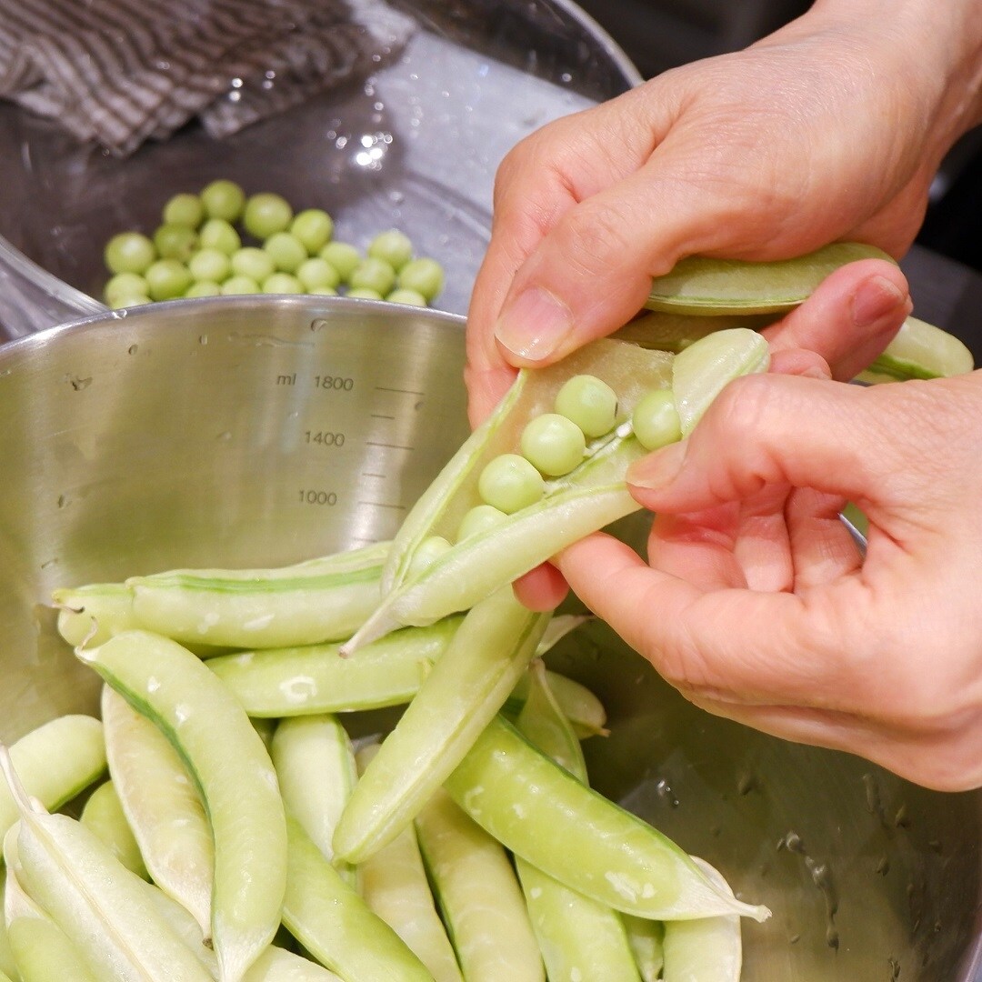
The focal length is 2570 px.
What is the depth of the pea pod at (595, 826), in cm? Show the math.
Edges: (490, 723), (765, 920)
Physical size ≈ 5.9 cm
Size in pixels = √((765 − 490)² + (920 − 723)²) = 338 px
Depth = focal length × physical size / size in pixels = 2570 × 5.9 / 338 = 44.9 cm
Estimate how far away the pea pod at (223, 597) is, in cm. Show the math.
Edges: (58, 633), (380, 588)
Physical size ≈ 5.9 cm
Size in pixels = √((380 − 58)² + (633 − 588)²) = 325 px
Depth = focal length × physical size / size in pixels = 2570 × 5.9 / 325 = 46.7 cm
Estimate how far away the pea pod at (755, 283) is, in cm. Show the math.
Edges: (652, 287), (895, 263)
Physical size ≈ 4.3 cm
Size in pixels = √((895 − 652)² + (287 − 263)²) = 244 px
Depth = focal length × physical size / size in pixels = 2570 × 4.3 / 244 = 45.3 cm
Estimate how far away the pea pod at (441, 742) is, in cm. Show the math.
Edges: (521, 603), (350, 864)
Physical size ≈ 5.4 cm
Size in pixels = √((521 − 350)² + (864 − 603)²) = 312 px
Depth = focal length × physical size / size in pixels = 2570 × 5.4 / 312 = 44.5 cm
